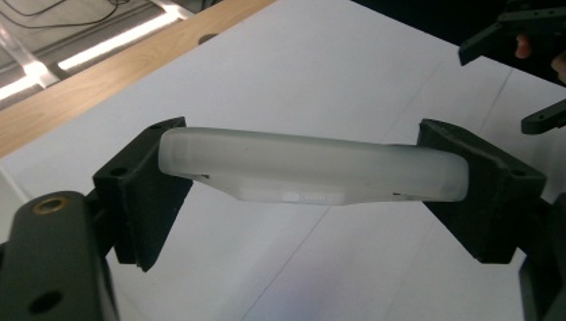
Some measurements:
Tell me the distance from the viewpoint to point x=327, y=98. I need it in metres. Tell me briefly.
Point x=327, y=98 appears at a camera distance of 0.392 m.

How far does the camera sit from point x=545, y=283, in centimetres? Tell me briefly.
Looking through the camera, point x=545, y=283 is about 6.5 cm away.

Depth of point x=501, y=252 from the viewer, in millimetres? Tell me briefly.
Looking through the camera, point x=501, y=252 is about 81 mm away.

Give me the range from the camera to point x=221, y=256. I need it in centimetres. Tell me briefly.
The camera is separated from point x=221, y=256 by 26.4 cm.

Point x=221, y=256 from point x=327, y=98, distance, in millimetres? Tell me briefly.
Measured in 3D, the distance from point x=221, y=256 to point x=327, y=98 is 241 mm.

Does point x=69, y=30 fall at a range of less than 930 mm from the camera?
Nope

